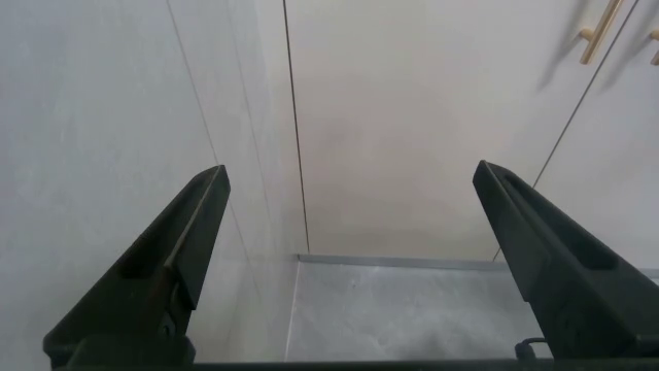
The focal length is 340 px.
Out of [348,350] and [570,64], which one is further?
[348,350]

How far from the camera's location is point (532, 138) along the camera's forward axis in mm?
502

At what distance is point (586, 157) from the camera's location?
53.1cm

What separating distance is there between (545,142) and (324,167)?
34.2cm

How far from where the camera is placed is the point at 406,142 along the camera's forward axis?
1.692 feet

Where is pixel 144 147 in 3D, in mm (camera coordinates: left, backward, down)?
(100, -184, -23)

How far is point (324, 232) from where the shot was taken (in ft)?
2.206

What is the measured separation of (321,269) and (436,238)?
29.6cm

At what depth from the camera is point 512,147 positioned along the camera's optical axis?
0.515 meters

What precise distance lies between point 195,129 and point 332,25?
248 millimetres

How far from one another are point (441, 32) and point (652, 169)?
44.6 cm

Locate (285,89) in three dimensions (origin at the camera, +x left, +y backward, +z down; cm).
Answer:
(5.7, -46.8, -14.0)

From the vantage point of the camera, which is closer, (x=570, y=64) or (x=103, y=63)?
(x=103, y=63)

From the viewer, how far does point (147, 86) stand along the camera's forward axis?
0.603ft

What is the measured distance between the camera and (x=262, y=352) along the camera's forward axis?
0.486m

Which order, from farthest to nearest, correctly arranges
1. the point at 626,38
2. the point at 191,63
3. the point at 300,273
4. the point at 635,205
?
the point at 300,273 → the point at 635,205 → the point at 626,38 → the point at 191,63

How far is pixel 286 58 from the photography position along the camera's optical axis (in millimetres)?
438

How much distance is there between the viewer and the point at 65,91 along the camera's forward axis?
0.132m

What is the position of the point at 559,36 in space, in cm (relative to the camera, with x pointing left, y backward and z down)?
(-28.6, -40.7, -18.8)

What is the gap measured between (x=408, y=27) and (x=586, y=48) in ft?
0.719

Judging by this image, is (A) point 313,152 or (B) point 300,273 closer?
(A) point 313,152

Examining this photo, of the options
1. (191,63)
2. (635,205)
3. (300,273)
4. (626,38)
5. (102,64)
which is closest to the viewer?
(102,64)

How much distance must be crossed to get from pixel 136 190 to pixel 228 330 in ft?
0.699
